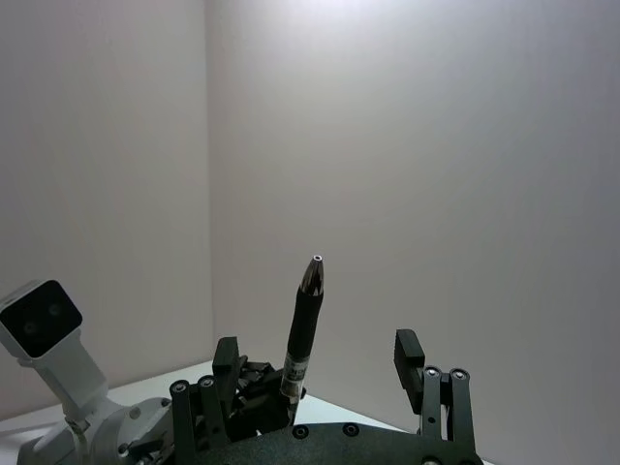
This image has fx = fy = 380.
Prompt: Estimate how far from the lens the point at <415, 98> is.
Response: 23.3 inches

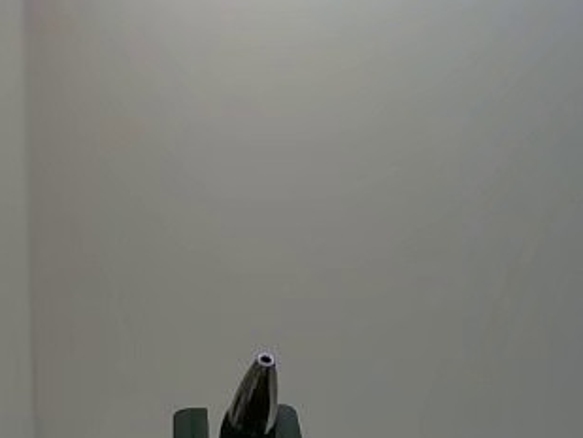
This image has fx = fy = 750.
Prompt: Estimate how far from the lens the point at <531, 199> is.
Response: 22.3 inches

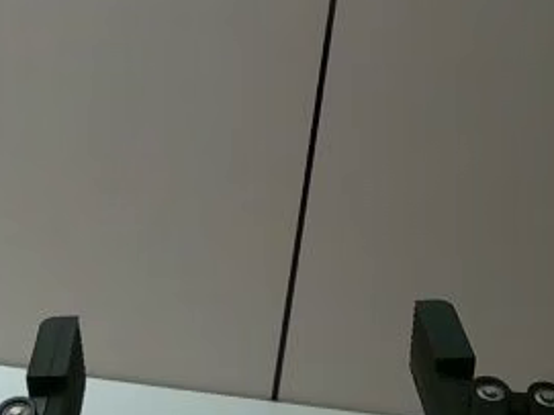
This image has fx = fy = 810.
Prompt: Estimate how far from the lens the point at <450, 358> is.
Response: 6.1 inches

